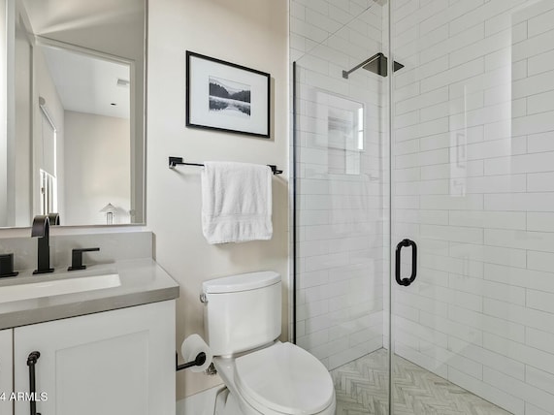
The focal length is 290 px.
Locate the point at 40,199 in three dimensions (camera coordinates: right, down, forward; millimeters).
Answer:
(-963, -34, 1226)

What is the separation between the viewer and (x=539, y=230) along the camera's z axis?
1.26 m

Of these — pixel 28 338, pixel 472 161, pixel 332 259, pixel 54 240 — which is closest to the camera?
pixel 28 338

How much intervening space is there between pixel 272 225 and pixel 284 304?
55 centimetres

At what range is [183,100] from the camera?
1.47 m

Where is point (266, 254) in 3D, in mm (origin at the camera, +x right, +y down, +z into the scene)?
(-61, 283, 1750)

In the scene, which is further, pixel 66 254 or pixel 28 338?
pixel 66 254

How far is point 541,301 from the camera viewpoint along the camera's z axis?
1.27 m

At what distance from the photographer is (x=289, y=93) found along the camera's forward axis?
184 cm

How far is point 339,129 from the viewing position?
1.68 meters

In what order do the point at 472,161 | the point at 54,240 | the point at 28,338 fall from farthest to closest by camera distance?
the point at 472,161 > the point at 54,240 > the point at 28,338

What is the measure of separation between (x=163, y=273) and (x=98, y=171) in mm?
589

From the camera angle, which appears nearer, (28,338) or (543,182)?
(28,338)

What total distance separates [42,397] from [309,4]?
2.25m

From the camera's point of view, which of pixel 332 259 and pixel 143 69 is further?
pixel 332 259

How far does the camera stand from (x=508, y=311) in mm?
1377

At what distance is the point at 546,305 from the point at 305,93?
1.65 metres

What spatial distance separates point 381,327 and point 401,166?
93 cm

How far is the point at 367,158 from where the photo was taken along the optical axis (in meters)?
1.58

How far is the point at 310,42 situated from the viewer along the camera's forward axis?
6.05 feet

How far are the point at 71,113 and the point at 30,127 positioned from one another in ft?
0.51

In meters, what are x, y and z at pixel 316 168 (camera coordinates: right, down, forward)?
(0.25, -0.24, 1.78)

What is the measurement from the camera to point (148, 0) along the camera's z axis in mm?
1399
